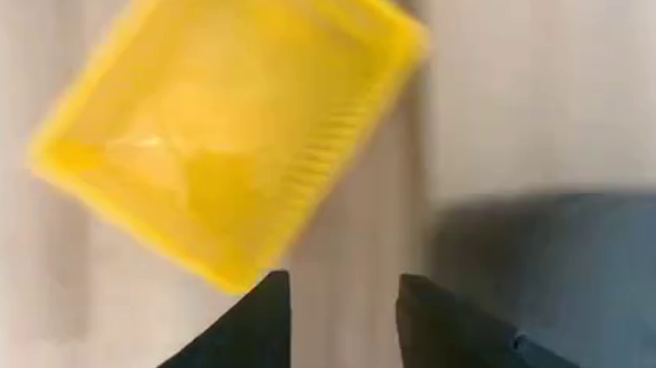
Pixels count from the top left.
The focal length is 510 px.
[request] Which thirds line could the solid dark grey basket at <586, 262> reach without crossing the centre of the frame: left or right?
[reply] Right
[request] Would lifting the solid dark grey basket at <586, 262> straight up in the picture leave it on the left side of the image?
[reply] No
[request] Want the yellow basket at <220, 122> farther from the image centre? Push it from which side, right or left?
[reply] Right
